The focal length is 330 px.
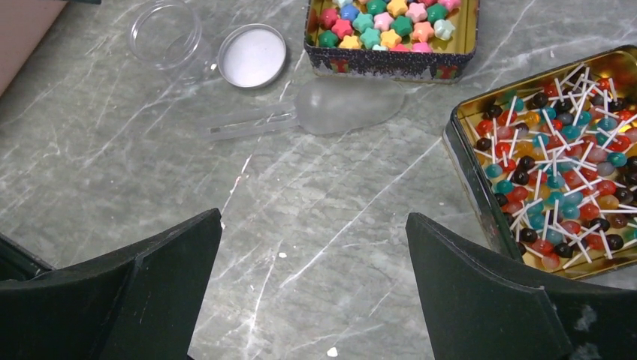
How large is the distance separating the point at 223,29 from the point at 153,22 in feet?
0.347

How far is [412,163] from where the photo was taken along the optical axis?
1.123 feet

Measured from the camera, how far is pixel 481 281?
0.078 meters

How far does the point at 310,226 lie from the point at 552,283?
0.285 meters

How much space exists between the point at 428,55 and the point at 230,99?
22.9cm

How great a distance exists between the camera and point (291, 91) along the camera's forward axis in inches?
15.09

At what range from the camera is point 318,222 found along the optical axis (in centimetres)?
34.4

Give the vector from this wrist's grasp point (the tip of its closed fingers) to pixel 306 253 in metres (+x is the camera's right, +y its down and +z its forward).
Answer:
(-0.013, 0.059, 0.190)

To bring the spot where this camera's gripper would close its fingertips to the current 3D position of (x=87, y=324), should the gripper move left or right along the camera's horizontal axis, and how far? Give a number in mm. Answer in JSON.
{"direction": "left", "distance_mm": 44}

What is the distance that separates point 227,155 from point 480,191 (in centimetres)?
26.9

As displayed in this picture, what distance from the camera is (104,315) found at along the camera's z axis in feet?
0.237

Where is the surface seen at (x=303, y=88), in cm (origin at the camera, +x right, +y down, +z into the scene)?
(-2.4, -10.0, 36.1)

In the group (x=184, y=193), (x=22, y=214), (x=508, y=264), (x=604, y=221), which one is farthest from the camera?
(x=22, y=214)

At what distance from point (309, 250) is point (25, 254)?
347 mm

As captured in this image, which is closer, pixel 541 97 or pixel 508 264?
pixel 508 264

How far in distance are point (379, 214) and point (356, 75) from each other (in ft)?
0.520

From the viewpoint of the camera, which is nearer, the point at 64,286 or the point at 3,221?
the point at 64,286

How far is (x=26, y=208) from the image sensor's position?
40.5 cm

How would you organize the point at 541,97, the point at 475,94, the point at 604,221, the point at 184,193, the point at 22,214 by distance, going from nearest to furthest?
the point at 604,221
the point at 541,97
the point at 475,94
the point at 184,193
the point at 22,214

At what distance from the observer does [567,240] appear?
29.4cm

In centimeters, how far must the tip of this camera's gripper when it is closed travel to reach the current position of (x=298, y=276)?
20.5

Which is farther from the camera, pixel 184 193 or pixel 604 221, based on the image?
pixel 184 193

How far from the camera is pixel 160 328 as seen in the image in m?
0.097

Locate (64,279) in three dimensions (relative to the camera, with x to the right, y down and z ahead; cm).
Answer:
(-5.6, 2.2, 7.0)

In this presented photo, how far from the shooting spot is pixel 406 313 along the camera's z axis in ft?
1.025

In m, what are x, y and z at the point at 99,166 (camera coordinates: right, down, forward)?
(-0.280, -0.015, 0.401)

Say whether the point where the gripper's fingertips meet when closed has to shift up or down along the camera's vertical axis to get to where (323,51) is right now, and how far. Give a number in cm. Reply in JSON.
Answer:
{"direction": "up", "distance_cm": 14.8}
